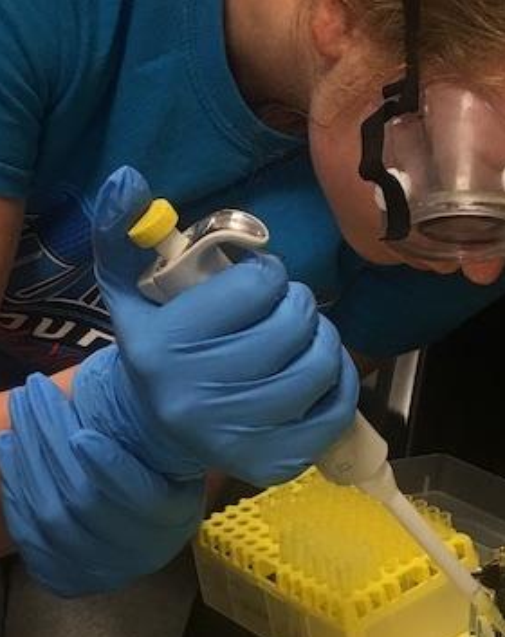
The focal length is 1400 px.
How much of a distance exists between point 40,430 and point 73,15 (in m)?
0.30

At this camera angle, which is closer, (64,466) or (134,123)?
(64,466)

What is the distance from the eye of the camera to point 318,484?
3.29ft

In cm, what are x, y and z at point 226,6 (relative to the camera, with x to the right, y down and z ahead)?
(-2, -22, 101)

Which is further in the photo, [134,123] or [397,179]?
[134,123]

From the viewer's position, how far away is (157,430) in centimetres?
80

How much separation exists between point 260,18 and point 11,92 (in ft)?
0.60

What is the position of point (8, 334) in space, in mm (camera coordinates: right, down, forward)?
(-195, 13, 1131)

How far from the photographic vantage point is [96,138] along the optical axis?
1038 millimetres

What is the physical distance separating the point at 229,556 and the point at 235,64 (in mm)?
356

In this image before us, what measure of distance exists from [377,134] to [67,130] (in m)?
0.28

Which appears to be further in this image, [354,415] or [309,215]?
[309,215]

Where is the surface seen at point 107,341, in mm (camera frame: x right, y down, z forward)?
(-114, 19, 1109)

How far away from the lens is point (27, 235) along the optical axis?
1.07 meters

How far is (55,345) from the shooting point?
44.2 inches

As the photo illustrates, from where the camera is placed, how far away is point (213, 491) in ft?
3.54

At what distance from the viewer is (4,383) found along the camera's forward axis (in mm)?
1174

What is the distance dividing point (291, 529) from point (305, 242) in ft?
0.80

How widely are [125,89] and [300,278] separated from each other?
21 cm

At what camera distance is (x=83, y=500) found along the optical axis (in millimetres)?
831

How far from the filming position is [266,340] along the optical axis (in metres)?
0.77
